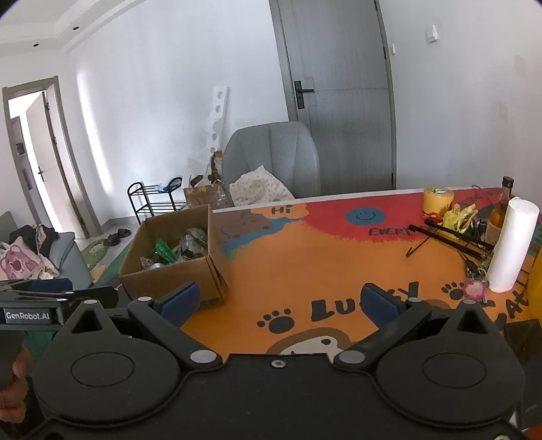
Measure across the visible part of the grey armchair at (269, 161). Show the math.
True span ≈ 46.0 cm
Opposite edges: (221, 164), (318, 158)
Span in pixels = √((318 - 221)² + (164 - 158)²) = 97 px
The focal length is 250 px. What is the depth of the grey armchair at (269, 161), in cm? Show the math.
Distance from the camera = focal length · true span / span in pixels = 250 · 46.0 / 97 = 118.6 cm
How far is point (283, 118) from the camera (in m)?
1.93
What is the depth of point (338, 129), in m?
1.92
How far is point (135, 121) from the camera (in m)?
2.03
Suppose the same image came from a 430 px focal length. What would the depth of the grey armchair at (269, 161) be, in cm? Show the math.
Distance from the camera = focal length · true span / span in pixels = 430 · 46.0 / 97 = 203.9 cm
